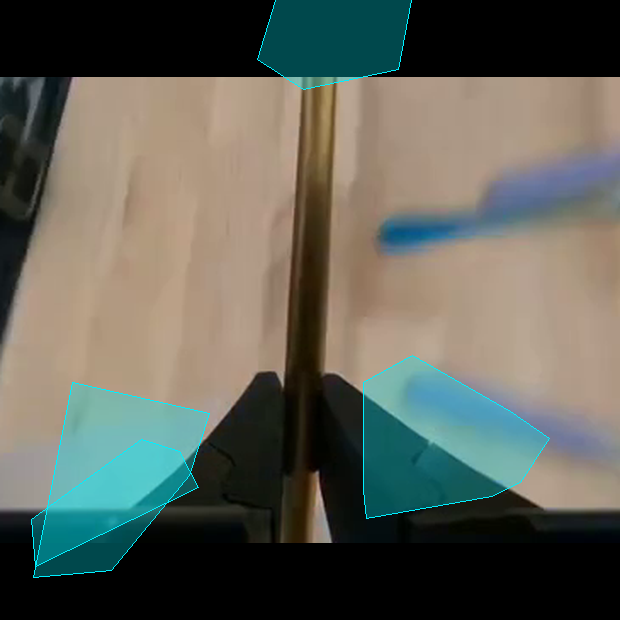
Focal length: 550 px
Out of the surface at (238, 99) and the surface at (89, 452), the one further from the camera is the surface at (238, 99).
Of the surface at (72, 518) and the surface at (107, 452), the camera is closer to the surface at (72, 518).
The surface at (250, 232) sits 0.31 m from the camera.
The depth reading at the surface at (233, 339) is 0.29 m.
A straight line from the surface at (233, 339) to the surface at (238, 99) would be 0.16 m long.
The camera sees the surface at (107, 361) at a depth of 0.29 m.
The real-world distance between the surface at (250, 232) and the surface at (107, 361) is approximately 0.11 m.
